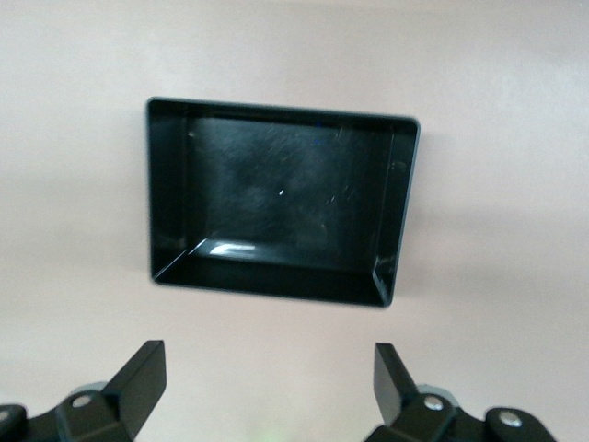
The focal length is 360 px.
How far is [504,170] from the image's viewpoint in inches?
18.74

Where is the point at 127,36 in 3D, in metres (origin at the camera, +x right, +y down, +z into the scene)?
(-0.226, -0.248, 0.470)

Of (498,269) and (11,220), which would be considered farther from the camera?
(11,220)

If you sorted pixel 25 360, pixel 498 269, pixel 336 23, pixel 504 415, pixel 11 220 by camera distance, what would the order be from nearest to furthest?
pixel 504 415 → pixel 336 23 → pixel 498 269 → pixel 11 220 → pixel 25 360

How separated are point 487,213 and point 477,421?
0.447m

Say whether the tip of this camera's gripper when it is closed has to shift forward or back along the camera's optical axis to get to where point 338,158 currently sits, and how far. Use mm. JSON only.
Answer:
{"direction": "forward", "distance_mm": 325}

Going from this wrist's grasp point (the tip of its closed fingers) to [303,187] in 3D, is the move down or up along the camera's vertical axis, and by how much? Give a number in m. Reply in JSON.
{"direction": "up", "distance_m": 0.109}

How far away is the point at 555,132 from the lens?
459 millimetres

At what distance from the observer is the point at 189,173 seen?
0.508 metres

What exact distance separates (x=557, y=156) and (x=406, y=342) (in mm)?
334

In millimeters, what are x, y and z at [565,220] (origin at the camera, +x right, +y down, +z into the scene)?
(371, -3, 487)

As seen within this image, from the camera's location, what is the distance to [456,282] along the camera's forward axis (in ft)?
1.708

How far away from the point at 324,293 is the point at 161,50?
0.391 meters

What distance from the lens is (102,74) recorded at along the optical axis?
484 millimetres

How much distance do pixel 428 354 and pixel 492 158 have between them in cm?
30.7

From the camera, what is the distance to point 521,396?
1.826 feet

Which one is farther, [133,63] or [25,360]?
[25,360]

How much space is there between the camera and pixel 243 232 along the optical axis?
527 mm

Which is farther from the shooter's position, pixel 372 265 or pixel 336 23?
pixel 372 265

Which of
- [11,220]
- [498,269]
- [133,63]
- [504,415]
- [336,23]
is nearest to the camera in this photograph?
[504,415]

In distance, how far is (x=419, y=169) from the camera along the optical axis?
1.594 ft

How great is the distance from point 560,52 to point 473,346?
0.418 metres

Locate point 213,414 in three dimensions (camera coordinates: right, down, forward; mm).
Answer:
(-143, 332, 609)

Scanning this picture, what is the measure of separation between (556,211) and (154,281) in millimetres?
551

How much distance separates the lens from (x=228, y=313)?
0.561 m

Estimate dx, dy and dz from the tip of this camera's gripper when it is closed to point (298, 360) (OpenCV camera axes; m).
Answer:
(0.014, 0.162, 0.408)

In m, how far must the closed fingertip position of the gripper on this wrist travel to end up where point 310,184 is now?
0.358
